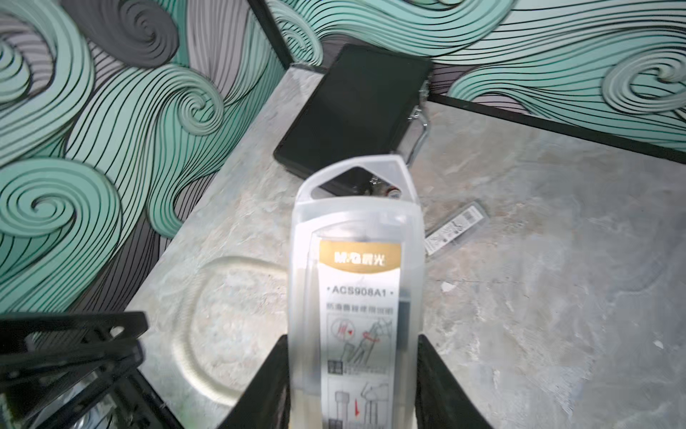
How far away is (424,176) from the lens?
45.6 centimetres

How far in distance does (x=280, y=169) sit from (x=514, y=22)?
1.546 feet

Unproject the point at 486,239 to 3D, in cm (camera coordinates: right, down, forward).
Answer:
(22.3, 4.1, 38.8)

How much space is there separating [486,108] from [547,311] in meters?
0.366

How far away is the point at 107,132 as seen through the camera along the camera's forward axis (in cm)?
43.2

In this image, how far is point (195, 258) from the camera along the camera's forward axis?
49.9 cm

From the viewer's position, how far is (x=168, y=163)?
529mm

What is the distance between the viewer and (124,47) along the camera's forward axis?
41.7 cm

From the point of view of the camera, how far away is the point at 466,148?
0.457m

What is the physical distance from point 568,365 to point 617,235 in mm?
199

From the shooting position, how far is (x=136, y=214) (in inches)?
20.01

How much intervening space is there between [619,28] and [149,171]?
807 mm

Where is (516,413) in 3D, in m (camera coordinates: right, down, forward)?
(0.216, 0.241, 0.308)

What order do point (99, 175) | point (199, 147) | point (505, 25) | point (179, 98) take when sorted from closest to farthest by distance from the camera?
point (505, 25) → point (99, 175) → point (179, 98) → point (199, 147)

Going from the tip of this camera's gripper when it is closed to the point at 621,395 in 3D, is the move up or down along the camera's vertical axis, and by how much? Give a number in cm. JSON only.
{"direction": "down", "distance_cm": 15.8}

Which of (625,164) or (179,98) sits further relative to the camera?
(179,98)

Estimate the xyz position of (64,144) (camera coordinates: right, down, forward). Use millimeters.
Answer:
(-467, -104, 395)

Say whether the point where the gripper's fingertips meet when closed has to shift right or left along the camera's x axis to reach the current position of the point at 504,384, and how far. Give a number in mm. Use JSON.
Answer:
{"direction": "right", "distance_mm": 207}

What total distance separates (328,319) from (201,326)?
1.593ft

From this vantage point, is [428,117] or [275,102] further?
[275,102]

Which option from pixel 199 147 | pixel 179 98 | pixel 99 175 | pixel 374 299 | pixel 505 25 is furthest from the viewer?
pixel 199 147

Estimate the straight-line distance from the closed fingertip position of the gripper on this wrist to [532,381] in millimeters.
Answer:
361

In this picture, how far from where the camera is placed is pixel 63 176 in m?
0.406

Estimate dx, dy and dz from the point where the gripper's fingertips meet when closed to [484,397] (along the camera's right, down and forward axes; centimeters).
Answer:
(18.0, 17.9, 22.4)

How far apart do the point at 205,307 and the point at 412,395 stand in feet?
1.620

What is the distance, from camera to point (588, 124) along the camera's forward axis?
0.415m

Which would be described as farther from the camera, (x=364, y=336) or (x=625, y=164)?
(x=625, y=164)
